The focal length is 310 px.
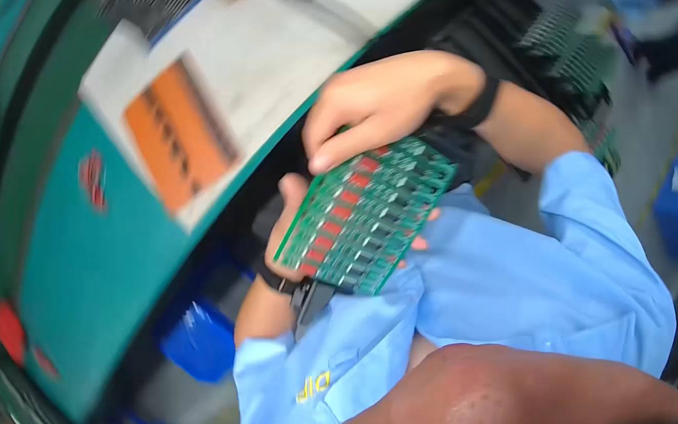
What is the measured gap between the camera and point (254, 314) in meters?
0.390

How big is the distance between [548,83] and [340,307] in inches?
25.07

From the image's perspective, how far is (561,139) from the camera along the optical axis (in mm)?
268

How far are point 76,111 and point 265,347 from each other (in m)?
0.452

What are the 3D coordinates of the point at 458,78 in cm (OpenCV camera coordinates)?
(9.6, -10.5, 22.1)

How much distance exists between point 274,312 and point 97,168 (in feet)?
1.101

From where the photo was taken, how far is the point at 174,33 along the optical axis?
327mm

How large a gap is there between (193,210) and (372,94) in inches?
10.82

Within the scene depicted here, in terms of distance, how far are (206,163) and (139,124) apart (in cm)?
12.2

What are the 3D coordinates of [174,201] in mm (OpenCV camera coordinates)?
(-213, -9, 368)

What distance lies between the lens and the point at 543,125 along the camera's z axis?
0.260 m

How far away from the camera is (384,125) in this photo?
230mm

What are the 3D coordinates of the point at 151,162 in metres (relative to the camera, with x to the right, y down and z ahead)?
(-0.251, -0.059, 0.359)

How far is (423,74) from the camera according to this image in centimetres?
21.7

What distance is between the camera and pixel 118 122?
0.347 meters

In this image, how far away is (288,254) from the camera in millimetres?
298

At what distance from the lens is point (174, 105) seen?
0.343 meters
